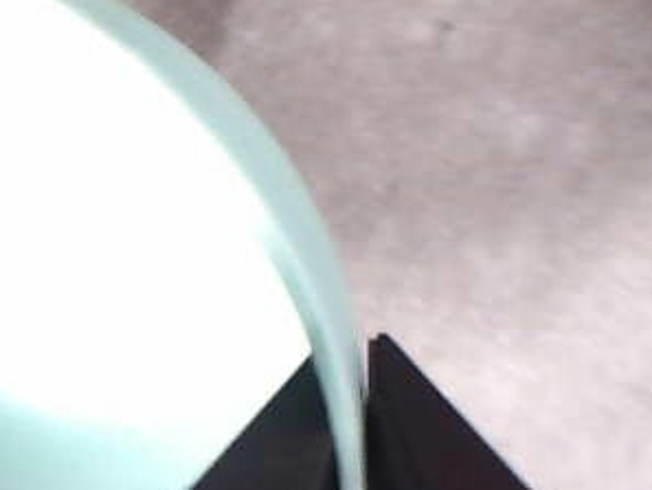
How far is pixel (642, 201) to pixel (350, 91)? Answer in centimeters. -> 6 cm
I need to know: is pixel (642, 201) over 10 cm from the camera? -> yes
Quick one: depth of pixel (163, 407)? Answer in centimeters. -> 16 cm
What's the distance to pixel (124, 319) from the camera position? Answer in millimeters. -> 155 mm
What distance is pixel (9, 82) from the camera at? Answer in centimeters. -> 14 cm
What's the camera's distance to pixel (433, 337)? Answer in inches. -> 8 in
